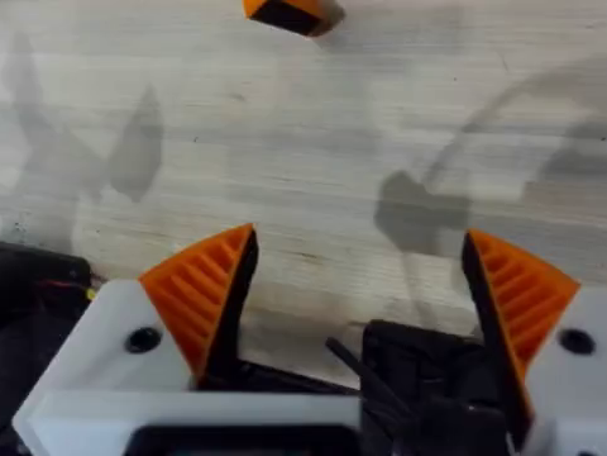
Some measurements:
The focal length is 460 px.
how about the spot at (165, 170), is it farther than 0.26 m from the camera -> yes
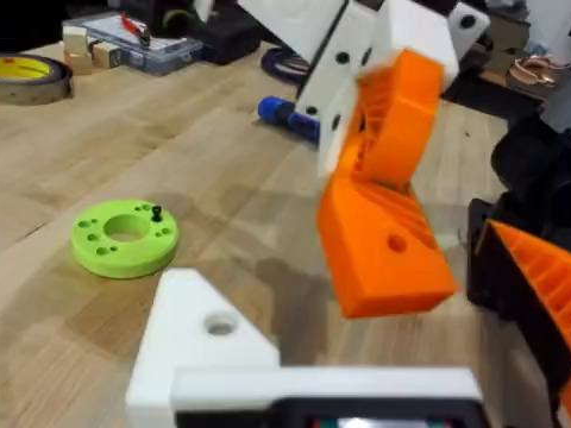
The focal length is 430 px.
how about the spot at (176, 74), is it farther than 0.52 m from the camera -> yes
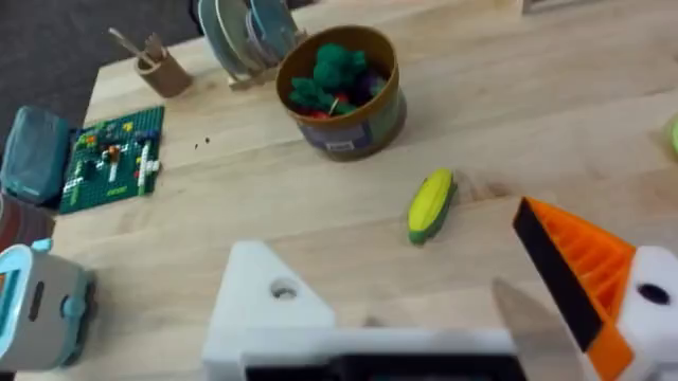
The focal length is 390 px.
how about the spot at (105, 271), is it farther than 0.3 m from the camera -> yes
